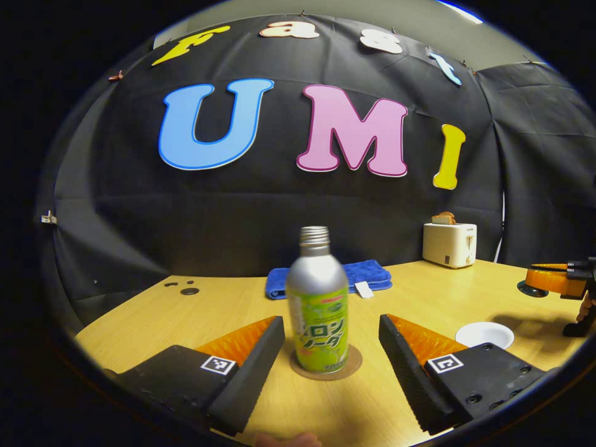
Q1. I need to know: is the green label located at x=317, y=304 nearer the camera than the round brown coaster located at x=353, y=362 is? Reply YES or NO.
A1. YES

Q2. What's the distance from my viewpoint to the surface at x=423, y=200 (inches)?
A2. ~23.9in

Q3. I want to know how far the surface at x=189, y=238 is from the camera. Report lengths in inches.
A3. ~20.3in

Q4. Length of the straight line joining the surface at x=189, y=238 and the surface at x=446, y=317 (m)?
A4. ~0.660m

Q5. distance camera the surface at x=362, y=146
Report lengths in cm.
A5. ~51.4cm

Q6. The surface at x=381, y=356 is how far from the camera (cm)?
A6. ~19.0cm

